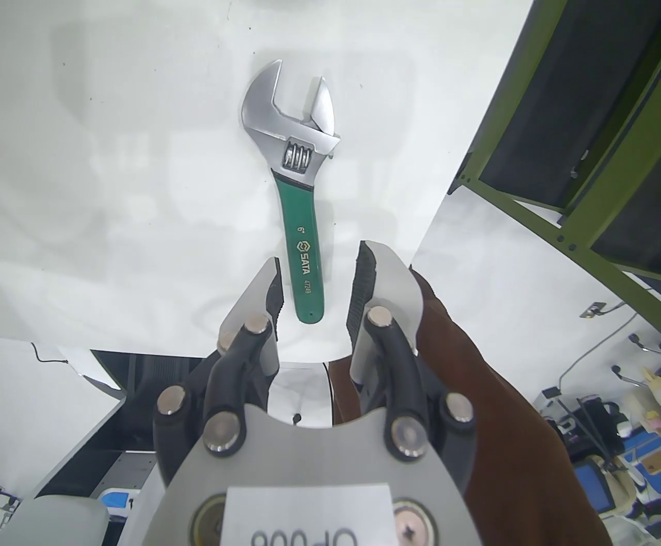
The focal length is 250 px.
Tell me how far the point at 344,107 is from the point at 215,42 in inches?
2.19

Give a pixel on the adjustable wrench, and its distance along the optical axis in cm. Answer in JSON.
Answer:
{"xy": [298, 206], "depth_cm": 12.6}

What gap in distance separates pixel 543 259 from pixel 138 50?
1.39 m

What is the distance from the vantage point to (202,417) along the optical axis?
67 mm

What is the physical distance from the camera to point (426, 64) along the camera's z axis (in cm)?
9.8

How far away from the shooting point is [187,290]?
0.17 meters

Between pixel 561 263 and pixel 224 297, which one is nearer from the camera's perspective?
pixel 224 297

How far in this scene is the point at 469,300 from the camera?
3.647 ft

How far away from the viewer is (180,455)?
58mm

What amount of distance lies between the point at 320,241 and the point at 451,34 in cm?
11.1

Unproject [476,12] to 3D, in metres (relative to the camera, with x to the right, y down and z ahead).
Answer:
(0.061, -0.099, 0.087)

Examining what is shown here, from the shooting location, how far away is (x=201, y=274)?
15.8cm

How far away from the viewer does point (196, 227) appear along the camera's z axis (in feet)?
0.45

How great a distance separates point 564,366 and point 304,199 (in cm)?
247.1

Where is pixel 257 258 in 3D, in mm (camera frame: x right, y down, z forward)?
(-40, -3, 153)

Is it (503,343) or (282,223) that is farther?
(503,343)

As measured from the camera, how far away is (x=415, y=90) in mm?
103

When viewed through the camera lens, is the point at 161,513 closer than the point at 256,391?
Yes
